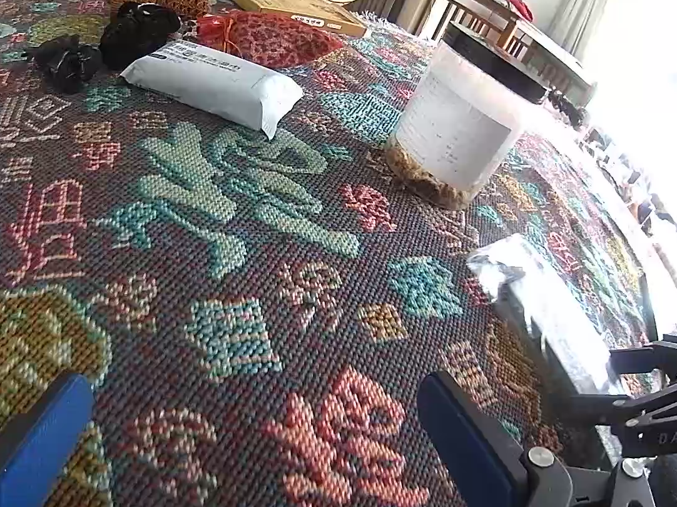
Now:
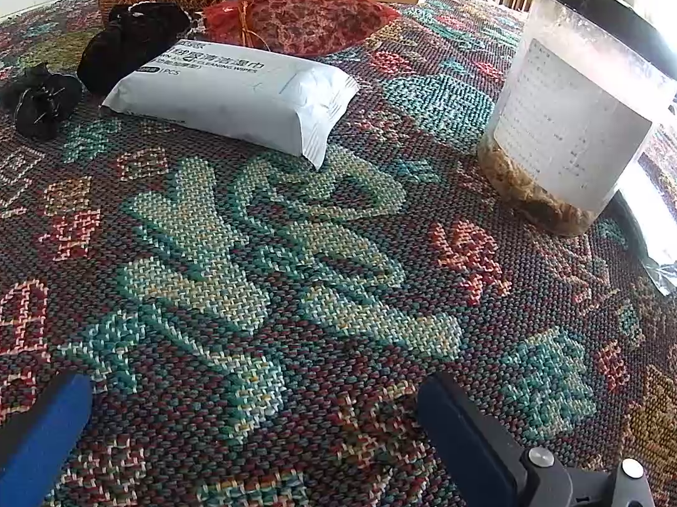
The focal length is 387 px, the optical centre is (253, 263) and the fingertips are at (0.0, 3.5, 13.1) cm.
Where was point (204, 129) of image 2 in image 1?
[193, 104]
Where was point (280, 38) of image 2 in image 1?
[251, 50]
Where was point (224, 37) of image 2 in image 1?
[210, 43]
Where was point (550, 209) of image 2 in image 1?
[432, 186]
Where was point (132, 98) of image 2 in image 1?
[144, 74]
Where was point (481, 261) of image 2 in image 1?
[376, 209]
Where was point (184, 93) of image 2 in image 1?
[183, 77]
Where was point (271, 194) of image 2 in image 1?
[238, 150]
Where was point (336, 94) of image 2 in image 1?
[287, 96]
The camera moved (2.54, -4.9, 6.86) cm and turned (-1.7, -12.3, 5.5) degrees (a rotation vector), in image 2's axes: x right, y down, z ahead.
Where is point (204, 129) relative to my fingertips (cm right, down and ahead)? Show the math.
In image 1: (193, 104)
Lens distortion: too large to triangulate
Estimated depth ≈ 18.0 cm
Right of the camera ≈ -2.4 cm
Down from the camera ≈ -6.6 cm
From the fingertips = (right, down, depth) - fingertips = (-2.4, -6.6, 18.0) - (0.0, 3.5, 13.1) = (-2.4, -10.1, 4.9) cm
Between the fingers? no
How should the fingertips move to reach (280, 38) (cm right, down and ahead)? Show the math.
In image 1: (251, 50)
Lens distortion: too large to triangulate
Estimated depth ≈ 21.3 cm
Right of the camera ≈ 1.7 cm
Down from the camera ≈ -14.1 cm
From the fingertips = (right, down, depth) - fingertips = (1.7, -14.1, 21.3) - (0.0, 3.5, 13.1) = (1.7, -17.6, 8.2) cm
Between the fingers? no
